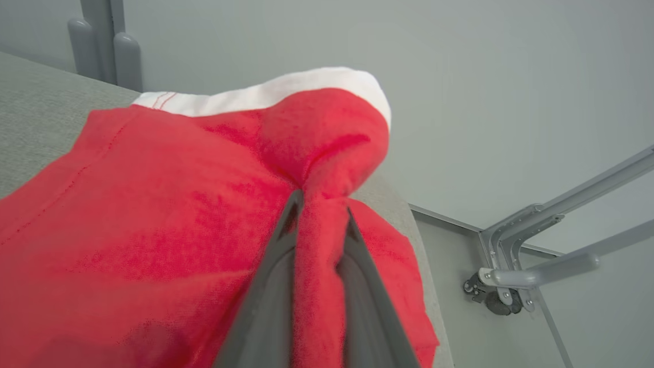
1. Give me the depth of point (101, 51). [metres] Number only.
0.452
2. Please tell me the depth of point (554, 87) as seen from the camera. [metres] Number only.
0.523
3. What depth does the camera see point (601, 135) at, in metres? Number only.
0.614
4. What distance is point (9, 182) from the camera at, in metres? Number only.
0.145
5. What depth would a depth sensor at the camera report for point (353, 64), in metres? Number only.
0.488
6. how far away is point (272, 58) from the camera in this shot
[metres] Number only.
0.478
